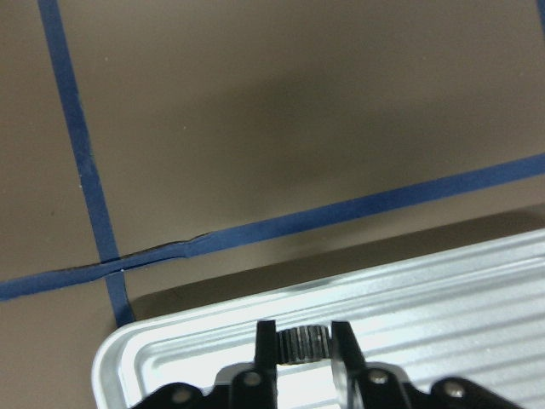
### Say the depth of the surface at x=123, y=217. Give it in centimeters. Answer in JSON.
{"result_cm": 20.4}

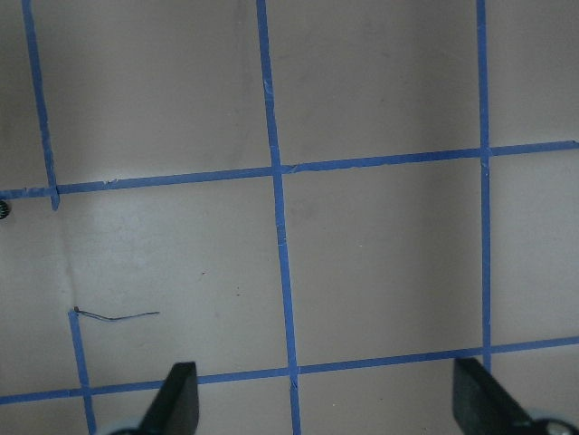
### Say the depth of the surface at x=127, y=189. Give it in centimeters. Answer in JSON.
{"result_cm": 46.8}

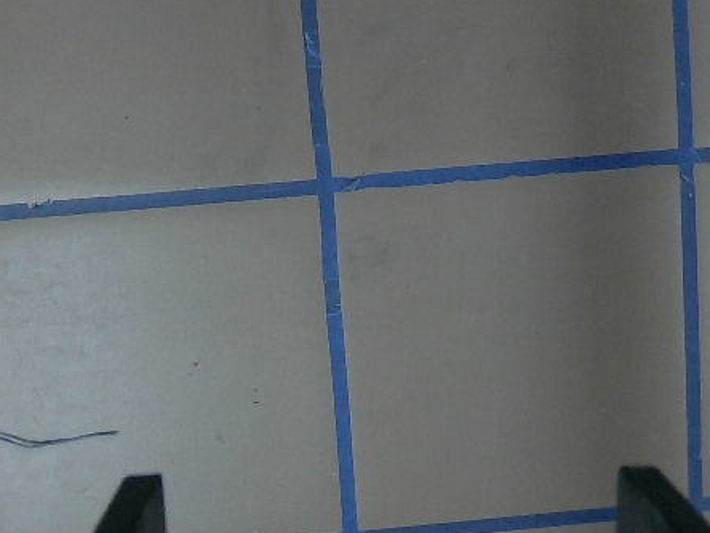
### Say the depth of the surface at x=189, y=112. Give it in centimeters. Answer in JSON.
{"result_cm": 46.9}

